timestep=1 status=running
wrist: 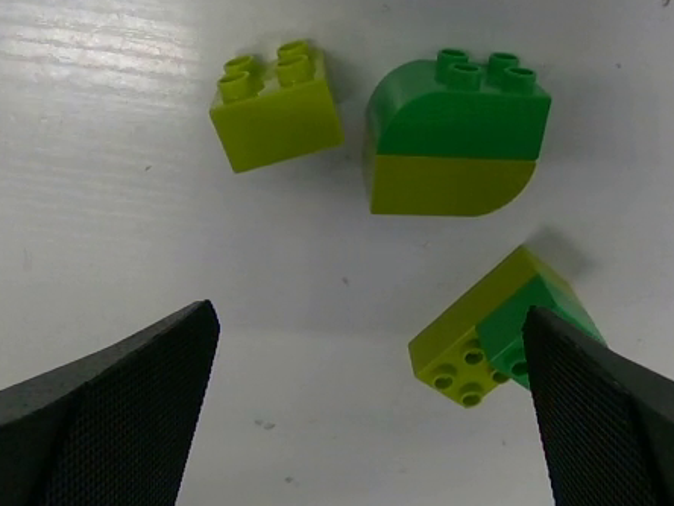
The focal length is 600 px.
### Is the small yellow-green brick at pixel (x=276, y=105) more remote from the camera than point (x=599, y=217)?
no

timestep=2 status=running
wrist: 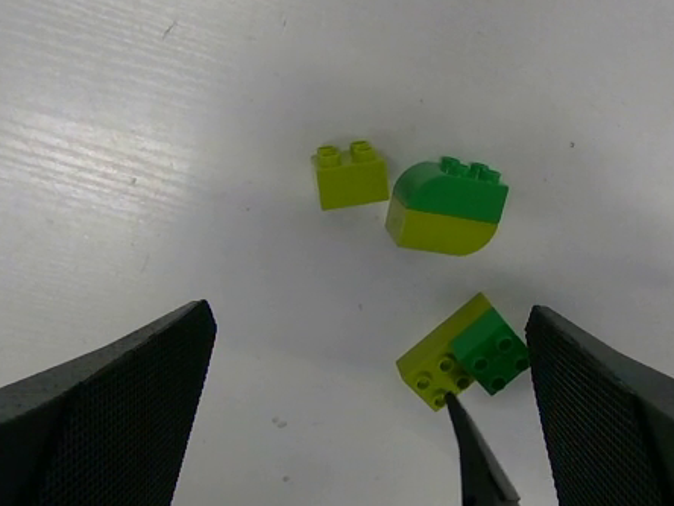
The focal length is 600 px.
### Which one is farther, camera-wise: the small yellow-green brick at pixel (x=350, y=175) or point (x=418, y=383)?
point (x=418, y=383)

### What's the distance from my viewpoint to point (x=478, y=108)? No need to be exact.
about 0.29 m

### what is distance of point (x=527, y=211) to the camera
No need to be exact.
about 0.32 m

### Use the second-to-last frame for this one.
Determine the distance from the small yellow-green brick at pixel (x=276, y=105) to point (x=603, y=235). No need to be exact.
about 0.14 m

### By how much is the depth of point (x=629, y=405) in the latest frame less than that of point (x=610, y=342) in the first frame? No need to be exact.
0.17 m

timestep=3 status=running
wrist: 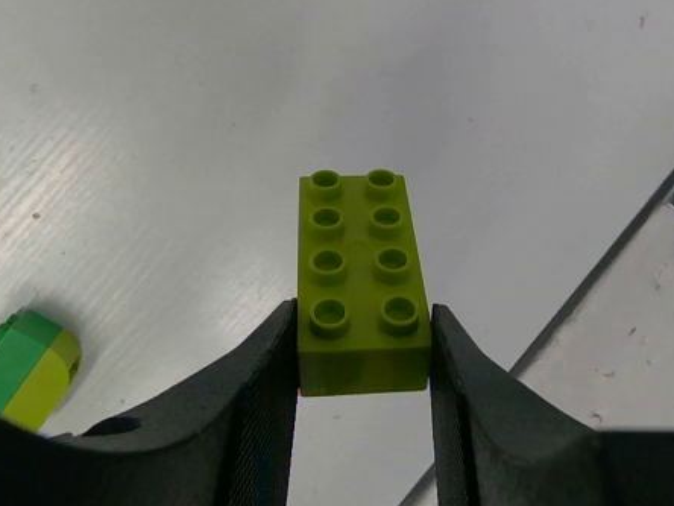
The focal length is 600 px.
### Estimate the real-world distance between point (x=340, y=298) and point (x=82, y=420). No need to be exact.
about 0.26 m

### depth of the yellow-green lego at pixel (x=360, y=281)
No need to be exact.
about 0.15 m

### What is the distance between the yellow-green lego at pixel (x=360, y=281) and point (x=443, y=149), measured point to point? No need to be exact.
about 0.22 m

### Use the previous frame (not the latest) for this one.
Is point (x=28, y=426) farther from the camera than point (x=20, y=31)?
no

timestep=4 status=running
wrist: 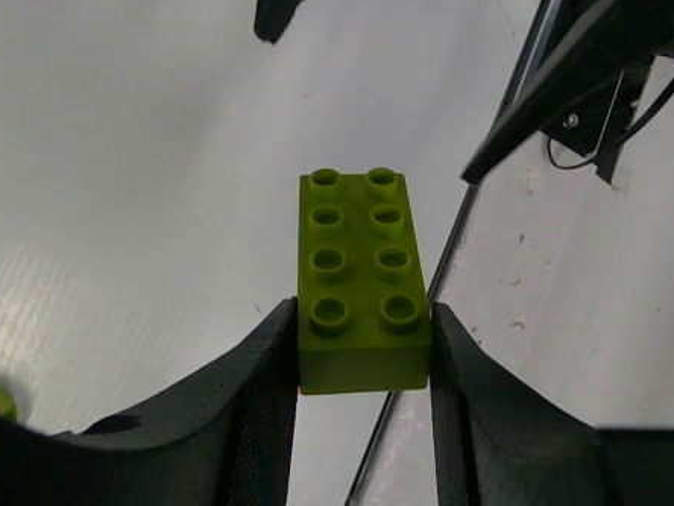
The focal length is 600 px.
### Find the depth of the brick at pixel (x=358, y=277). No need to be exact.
about 0.14 m

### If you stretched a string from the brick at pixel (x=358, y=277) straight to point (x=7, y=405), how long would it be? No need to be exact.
about 0.29 m

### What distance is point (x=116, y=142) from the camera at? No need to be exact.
about 0.37 m

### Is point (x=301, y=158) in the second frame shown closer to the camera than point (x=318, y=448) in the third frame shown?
yes

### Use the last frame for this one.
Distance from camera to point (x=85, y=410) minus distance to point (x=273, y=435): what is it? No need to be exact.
about 0.30 m

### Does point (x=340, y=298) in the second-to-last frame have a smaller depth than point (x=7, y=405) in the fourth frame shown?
yes

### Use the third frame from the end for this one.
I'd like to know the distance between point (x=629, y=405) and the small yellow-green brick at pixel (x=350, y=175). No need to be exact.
about 0.20 m

